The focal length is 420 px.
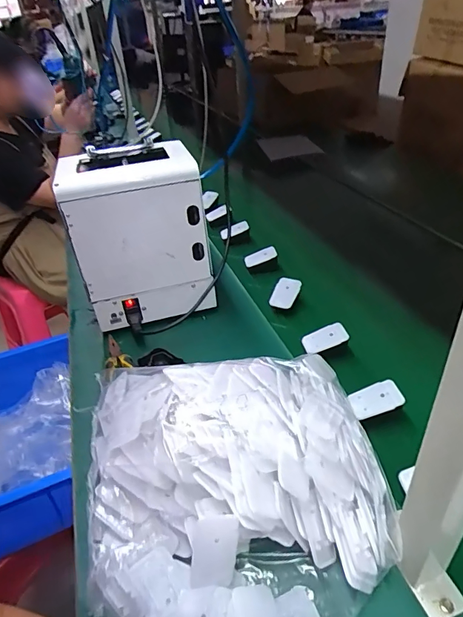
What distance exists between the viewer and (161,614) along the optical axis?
391 millimetres

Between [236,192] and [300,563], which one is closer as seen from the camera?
[300,563]

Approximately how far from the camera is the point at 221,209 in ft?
3.56

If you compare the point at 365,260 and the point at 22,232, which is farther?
the point at 365,260

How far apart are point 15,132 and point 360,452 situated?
1420mm

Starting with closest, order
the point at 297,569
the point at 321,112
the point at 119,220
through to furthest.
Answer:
the point at 297,569 < the point at 119,220 < the point at 321,112

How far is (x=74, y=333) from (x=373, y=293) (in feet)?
2.68

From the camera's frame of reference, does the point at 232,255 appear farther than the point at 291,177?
No

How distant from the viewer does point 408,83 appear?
1845 millimetres

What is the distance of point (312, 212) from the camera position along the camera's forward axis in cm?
166.3

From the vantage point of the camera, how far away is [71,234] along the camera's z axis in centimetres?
64.8

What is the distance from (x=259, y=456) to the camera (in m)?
0.42

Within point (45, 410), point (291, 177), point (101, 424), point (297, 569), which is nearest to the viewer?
point (297, 569)

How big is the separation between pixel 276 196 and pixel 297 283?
0.96 meters

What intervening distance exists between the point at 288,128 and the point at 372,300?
42.33 inches

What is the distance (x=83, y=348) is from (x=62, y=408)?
0.477 feet

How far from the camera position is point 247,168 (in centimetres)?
162.1

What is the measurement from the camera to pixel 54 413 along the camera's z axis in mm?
819

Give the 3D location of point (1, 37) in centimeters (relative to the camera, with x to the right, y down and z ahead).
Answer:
(-65.1, -76.9, 120.5)

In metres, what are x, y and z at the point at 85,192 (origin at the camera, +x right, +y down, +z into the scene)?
(-0.210, -0.168, 0.613)

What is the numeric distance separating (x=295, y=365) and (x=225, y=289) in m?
0.28

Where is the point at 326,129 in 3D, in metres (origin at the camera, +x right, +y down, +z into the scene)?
(0.428, -0.802, 1.906)

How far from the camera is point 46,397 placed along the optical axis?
83.4cm
